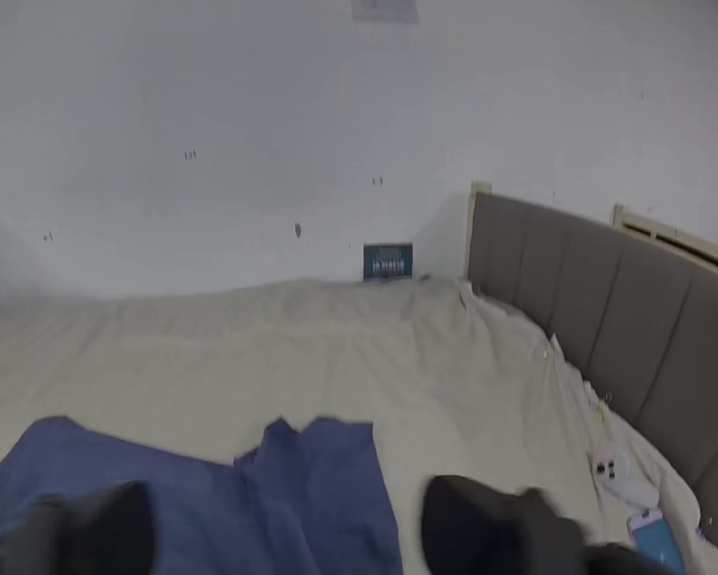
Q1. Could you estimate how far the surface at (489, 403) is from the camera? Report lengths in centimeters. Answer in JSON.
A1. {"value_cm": 54.2}

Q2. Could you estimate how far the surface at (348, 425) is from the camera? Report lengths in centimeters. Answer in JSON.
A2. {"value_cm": 48.5}

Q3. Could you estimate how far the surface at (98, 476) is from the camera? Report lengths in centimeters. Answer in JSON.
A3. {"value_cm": 33.6}

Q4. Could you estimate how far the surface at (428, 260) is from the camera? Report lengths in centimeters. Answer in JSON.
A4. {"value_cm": 125.2}

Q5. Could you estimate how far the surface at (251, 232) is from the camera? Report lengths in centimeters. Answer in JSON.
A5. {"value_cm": 110.7}

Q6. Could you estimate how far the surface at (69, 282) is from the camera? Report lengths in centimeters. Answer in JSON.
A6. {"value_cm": 100.7}

